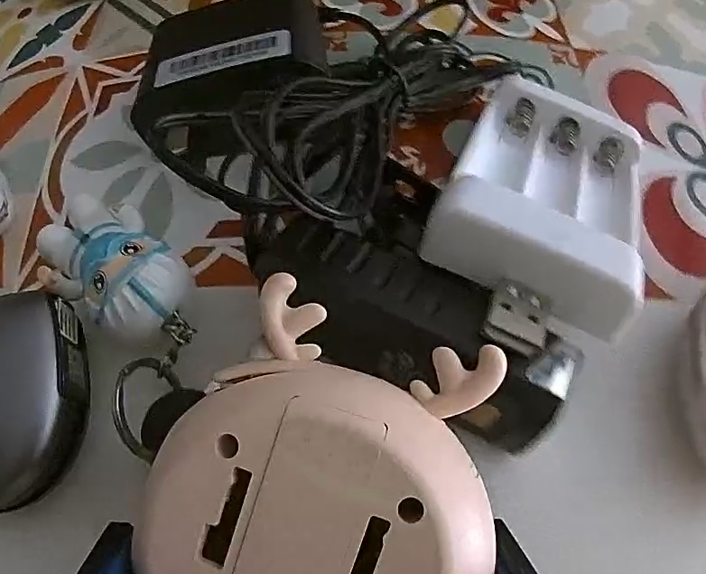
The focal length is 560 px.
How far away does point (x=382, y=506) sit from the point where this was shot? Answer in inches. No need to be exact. About 3in from the camera.
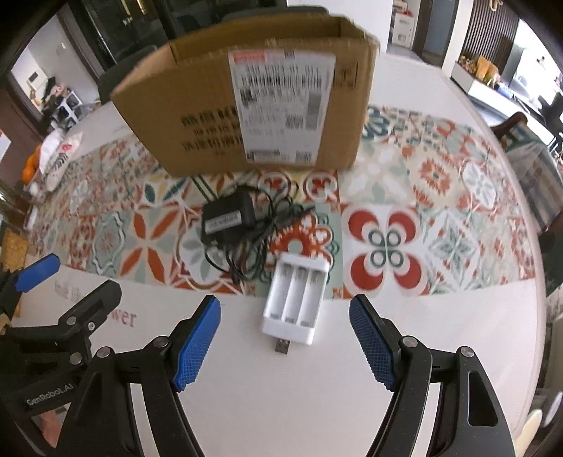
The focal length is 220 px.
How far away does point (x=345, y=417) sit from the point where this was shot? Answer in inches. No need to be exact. About 6in from the camera.
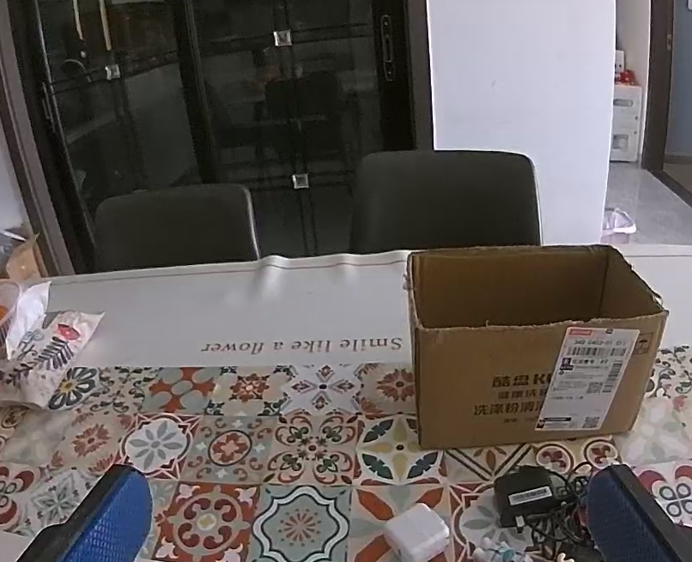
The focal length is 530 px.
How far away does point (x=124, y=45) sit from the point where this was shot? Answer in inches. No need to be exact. About 65in from the camera.
